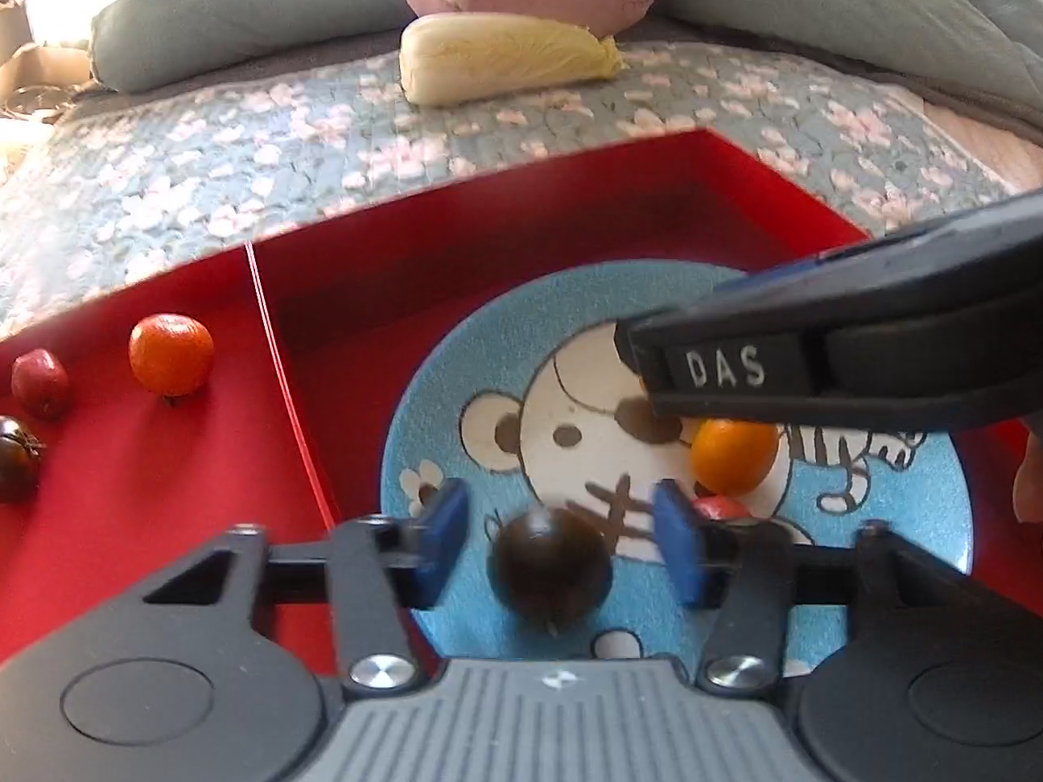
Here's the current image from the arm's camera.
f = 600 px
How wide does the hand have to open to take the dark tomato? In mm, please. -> 30
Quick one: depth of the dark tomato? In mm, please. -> 132
